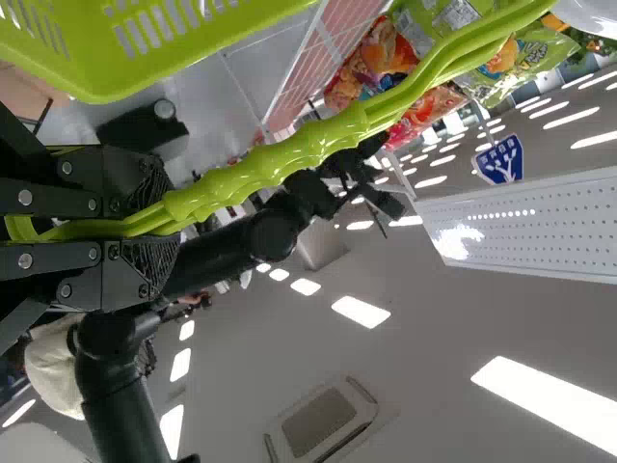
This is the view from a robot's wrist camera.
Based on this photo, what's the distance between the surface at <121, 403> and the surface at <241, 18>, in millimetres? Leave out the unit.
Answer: 458
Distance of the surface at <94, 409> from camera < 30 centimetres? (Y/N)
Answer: N
